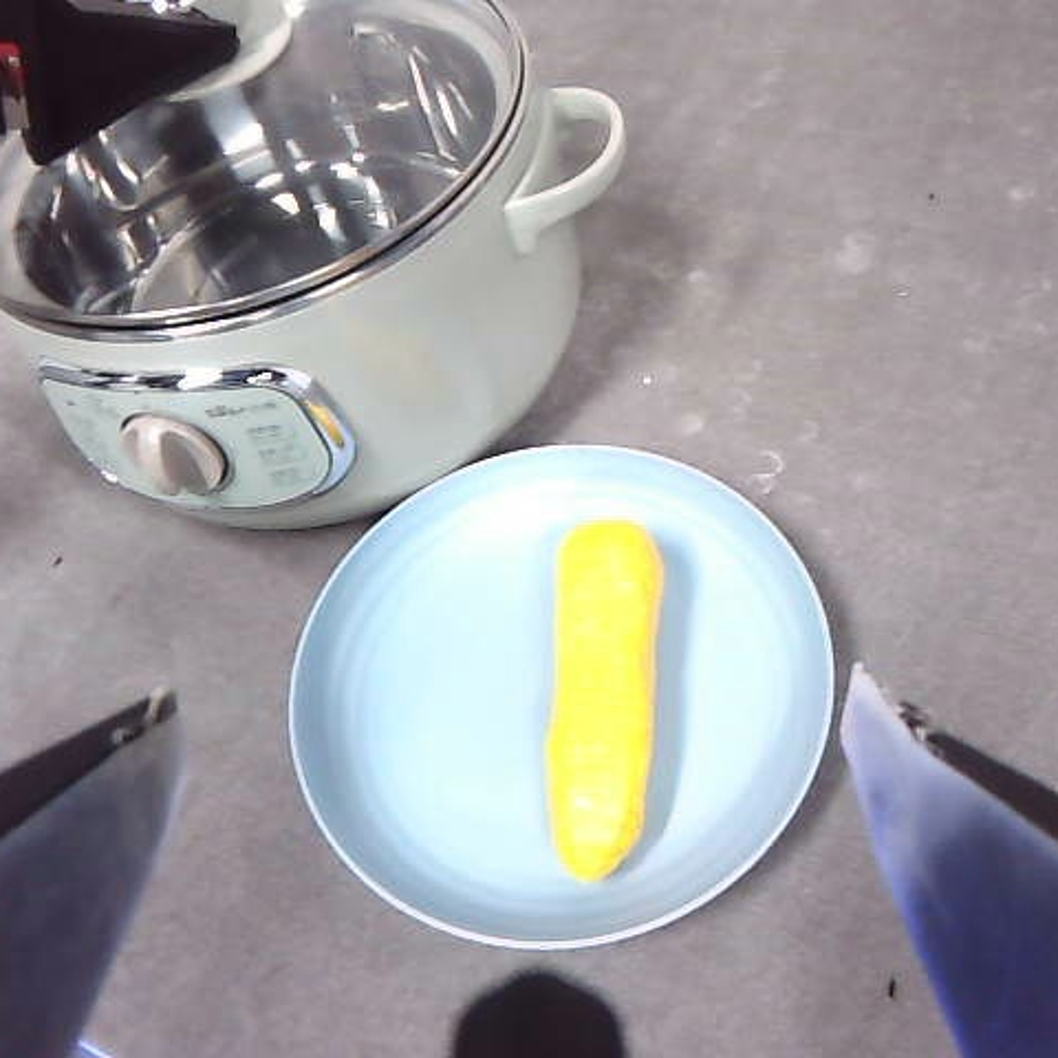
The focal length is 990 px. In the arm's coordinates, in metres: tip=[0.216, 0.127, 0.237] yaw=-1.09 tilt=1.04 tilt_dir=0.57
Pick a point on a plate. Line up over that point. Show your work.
Plate: pixel (378, 730)
Going straight down, the gripper lands at: (626, 1054)
Error right in the image: about -0.087 m
Error up in the image: about 0.110 m
Image right, in the arm's axes = (cos(yaw), sin(yaw)) = (cos(-1.09), sin(-1.09)) = (0.462, -0.887)
Image up, in the arm's axes = (-sin(yaw), cos(yaw)) = (0.887, 0.462)
Move = error right * image right + error up * image up = -0.087 * (0.462, -0.887) + 0.110 * (0.887, 0.462) = (0.057, 0.128) m
New position = tip + move = (0.216, 0.127) + (0.057, 0.128) = (0.273, 0.255) m
Distance to move = sqrt(0.057^2 + 0.128^2) = 0.140 m
Lined up to begin with (within 0.02 m)? 0.140 >= 0.02, so no
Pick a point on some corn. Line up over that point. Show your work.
Corn: pixel (605, 691)
Going straight down, the gripper lands at: (626, 1054)
Error right in the image: about 0.002 m
Error up in the image: about 0.103 m
Image right, in the arm's axes = (cos(yaw), sin(yaw)) = (cos(-1.09), sin(-1.09)) = (0.462, -0.887)
Image up, in the arm's axes = (-sin(yaw), cos(yaw)) = (0.887, 0.462)
Move = error right * image right + error up * image up = 0.002 * (0.462, -0.887) + 0.103 * (0.887, 0.462) = (0.092, 0.046) m
New position = tip + move = (0.216, 0.127) + (0.092, 0.046) = (0.308, 0.173) m
Distance to move = sqrt(0.092^2 + 0.046^2) = 0.103 m
Lined up to begin with (within 0.02 m)? 0.103 >= 0.02, so no
